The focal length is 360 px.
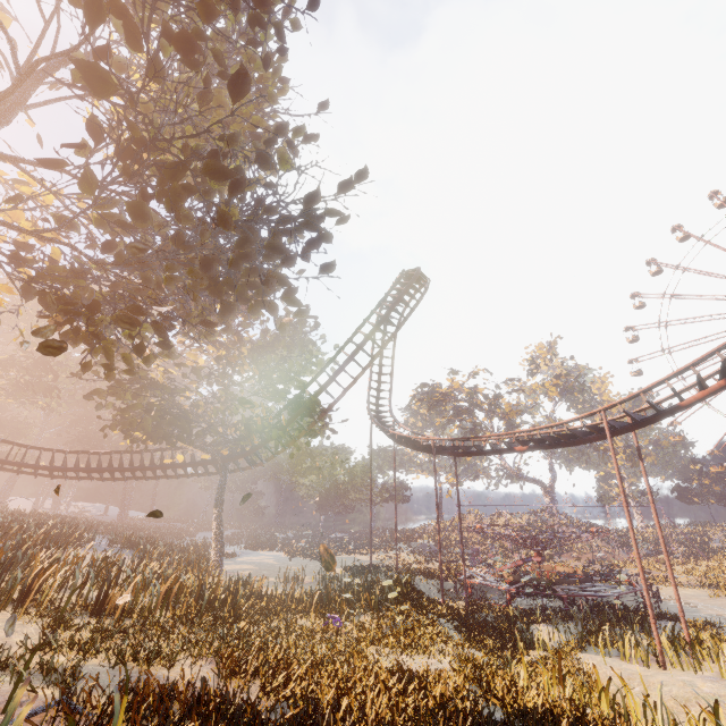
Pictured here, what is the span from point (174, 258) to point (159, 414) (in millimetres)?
15125

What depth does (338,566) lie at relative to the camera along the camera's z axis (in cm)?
3102

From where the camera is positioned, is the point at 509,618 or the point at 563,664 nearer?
the point at 563,664

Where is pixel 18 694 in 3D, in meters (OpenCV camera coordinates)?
(-3.09, 2.98, 3.26)

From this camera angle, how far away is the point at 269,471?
74.5 metres

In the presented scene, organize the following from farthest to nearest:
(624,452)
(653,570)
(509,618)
(624,452) → (653,570) → (509,618)

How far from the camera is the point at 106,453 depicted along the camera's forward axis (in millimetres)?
27922

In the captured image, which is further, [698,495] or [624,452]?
[698,495]

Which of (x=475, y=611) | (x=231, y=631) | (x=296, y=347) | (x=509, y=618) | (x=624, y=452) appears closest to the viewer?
(x=231, y=631)

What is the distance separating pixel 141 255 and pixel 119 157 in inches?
81.5

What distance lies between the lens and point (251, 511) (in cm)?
7856

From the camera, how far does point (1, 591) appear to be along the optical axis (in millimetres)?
10031

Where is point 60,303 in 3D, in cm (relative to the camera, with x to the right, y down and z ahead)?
(-669, -132, 803)

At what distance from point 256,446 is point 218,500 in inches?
183

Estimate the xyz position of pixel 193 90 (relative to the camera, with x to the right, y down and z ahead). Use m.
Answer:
(-4.05, -6.51, 8.66)

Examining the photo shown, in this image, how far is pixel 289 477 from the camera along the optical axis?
75.0 m

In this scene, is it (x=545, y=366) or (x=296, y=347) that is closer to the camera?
(x=296, y=347)

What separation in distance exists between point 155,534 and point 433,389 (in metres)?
41.7

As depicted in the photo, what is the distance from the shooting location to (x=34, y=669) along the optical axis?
596 cm

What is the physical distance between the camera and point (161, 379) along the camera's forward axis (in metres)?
20.2

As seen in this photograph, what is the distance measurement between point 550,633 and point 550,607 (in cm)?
441

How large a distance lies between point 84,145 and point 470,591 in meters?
29.5

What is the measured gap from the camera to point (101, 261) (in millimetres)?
8406
